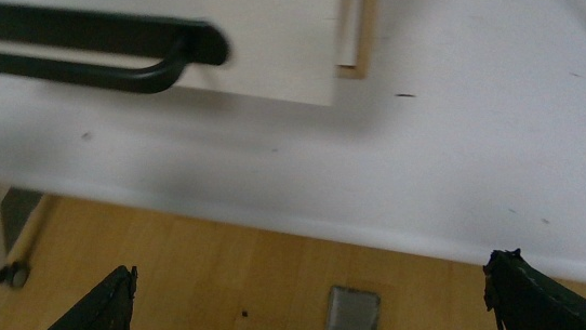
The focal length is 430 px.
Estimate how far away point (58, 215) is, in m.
1.294
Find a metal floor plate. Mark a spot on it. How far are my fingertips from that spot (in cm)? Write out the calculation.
Where the fingertips would meet: pixel (289, 267), depth ≈ 10.0 cm
Metal floor plate: pixel (353, 314), depth ≈ 104.2 cm
Ahead = object depth - fingertip depth = 104.2 - 10.0 = 94.2 cm
Right of the fingertips ≈ 22.8 cm
Down from the fingertips ≈ 32.6 cm
Straight-line distance = √(ahead² + right² + down²) = √(94.2² + 22.8² + 32.6²) = 102.3 cm
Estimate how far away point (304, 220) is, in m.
0.337
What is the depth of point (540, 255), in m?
0.304
